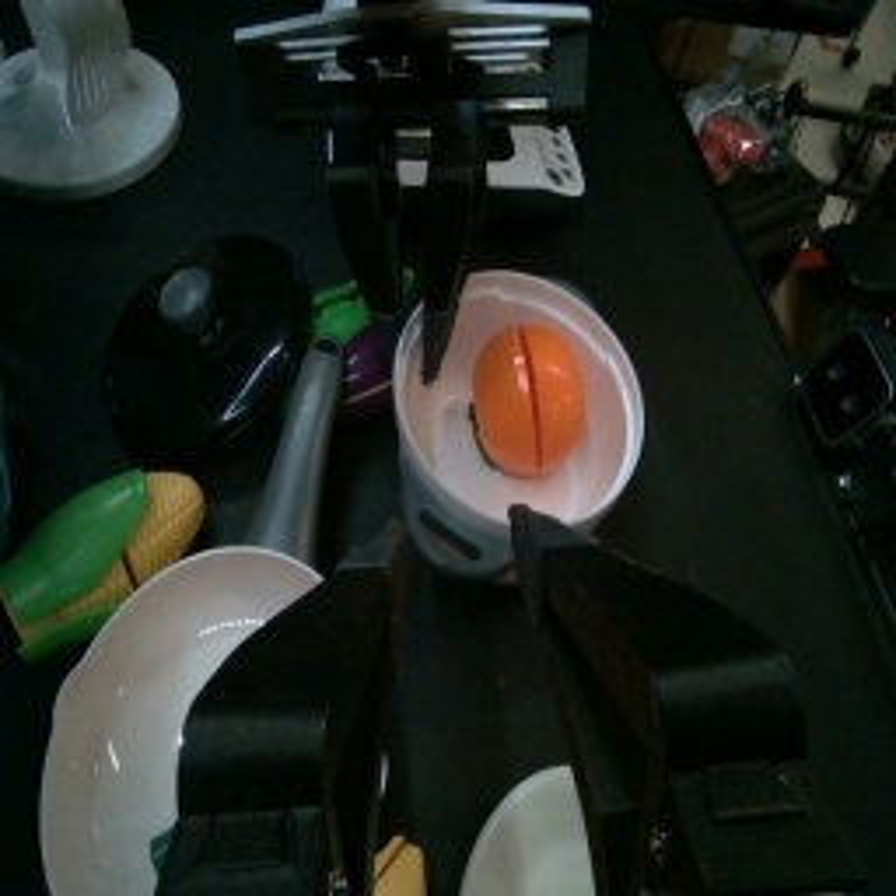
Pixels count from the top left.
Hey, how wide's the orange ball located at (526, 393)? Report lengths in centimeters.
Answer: 5.7 centimeters.
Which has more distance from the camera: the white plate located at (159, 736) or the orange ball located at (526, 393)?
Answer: The orange ball.
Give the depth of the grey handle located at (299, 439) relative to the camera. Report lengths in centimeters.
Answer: 26.2 centimeters.
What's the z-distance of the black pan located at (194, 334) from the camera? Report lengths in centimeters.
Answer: 28.5 centimeters.
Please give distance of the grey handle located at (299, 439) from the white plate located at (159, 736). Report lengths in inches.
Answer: 4.4 inches.
